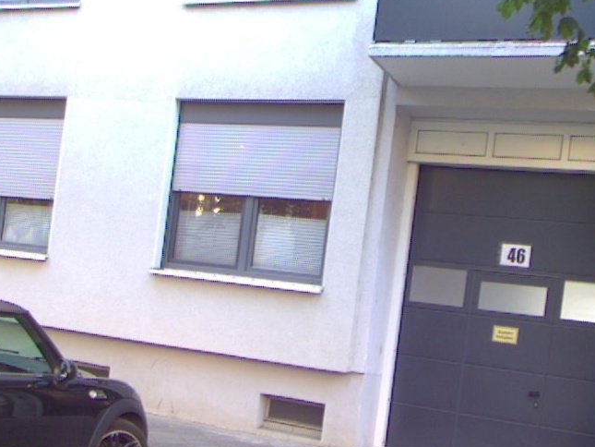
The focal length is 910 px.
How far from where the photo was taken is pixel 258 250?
10.2 metres

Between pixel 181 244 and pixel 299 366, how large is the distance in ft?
6.94

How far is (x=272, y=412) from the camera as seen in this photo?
987cm

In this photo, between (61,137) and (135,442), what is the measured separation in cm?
566

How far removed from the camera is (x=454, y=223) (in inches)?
382

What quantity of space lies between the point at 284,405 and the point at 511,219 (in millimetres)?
3081

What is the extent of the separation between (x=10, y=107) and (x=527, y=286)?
683 cm

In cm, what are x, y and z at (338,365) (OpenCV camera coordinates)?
(43, 141, 932)

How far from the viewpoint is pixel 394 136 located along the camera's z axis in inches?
375

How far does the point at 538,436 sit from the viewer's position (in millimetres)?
8997

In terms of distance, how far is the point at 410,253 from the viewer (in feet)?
32.2

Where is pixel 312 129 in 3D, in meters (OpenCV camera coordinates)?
(0.17, -0.95, 9.94)

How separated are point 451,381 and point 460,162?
7.30ft

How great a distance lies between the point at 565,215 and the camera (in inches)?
363

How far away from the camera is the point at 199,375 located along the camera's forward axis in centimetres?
1019

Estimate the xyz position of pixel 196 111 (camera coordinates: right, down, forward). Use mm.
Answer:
(-1131, -1205, 10624)

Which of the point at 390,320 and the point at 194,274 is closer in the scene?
the point at 390,320

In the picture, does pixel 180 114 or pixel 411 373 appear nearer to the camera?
pixel 411 373

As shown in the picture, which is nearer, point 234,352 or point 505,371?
point 505,371

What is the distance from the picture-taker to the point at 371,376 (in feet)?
31.0

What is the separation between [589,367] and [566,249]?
1.17 metres

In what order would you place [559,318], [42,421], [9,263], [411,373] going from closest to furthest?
1. [42,421]
2. [559,318]
3. [411,373]
4. [9,263]

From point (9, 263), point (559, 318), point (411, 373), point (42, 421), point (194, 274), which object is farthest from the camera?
point (9, 263)
